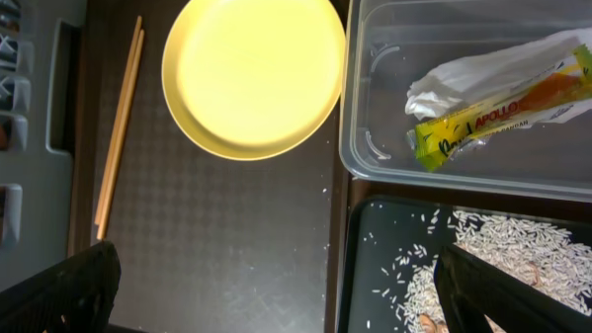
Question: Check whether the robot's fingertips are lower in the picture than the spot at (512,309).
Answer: no

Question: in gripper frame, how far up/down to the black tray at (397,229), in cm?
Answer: down: 10.9 cm

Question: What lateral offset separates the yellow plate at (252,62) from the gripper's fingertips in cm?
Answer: left: 2.2 cm

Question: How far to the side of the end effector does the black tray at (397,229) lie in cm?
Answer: right: 11.0 cm

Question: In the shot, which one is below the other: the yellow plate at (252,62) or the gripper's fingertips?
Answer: the gripper's fingertips

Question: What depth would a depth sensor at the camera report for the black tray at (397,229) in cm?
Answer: 28.5 cm

